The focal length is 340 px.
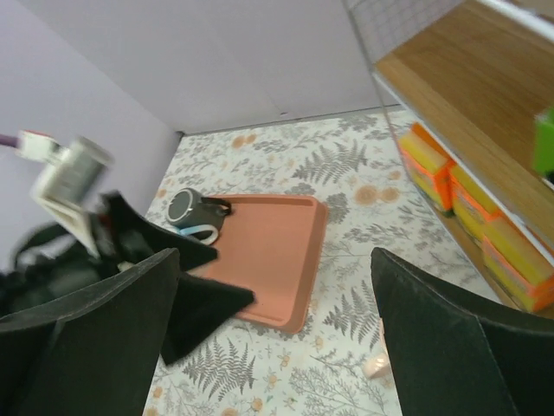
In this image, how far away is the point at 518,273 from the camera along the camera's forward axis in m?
0.311

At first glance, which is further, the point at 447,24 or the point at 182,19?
the point at 182,19

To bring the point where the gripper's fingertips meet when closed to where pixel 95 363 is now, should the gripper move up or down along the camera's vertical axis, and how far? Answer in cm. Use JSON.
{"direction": "down", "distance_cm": 1.8}

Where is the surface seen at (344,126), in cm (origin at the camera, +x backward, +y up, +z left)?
(-68.3, 17.2, -13.6)

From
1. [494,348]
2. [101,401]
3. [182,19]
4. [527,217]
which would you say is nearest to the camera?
[494,348]

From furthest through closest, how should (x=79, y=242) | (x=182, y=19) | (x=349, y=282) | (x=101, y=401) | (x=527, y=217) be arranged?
(x=182, y=19), (x=349, y=282), (x=79, y=242), (x=527, y=217), (x=101, y=401)

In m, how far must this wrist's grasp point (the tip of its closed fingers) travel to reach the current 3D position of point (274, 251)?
0.463

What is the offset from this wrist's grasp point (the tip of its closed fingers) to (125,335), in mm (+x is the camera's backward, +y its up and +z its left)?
(52, -17, 42)

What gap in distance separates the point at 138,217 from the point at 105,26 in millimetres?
609

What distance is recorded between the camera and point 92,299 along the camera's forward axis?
0.088 metres

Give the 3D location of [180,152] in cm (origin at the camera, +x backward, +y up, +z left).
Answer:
(-96.2, 16.6, 27.4)

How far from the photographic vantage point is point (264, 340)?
0.558 metres

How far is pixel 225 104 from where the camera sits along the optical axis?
2.725 feet

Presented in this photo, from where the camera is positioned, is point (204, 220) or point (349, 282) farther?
point (204, 220)

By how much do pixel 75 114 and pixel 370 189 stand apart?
70.8cm

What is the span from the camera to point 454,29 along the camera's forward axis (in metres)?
0.321

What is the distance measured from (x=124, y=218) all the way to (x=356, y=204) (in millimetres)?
392

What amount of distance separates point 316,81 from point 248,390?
22.51 inches

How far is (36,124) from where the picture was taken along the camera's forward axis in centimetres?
74.3

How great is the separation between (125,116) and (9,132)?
0.896 feet

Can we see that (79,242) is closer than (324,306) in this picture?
Yes

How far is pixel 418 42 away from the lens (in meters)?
0.337

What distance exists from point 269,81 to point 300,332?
50.1cm

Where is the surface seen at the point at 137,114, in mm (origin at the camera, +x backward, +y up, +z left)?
(-939, 269, 389)

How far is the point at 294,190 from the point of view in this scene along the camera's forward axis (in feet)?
2.211

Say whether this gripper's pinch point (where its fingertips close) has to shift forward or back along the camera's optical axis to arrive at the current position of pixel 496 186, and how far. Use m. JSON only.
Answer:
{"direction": "forward", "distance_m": 0.085}

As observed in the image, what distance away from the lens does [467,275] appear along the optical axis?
44.7 cm
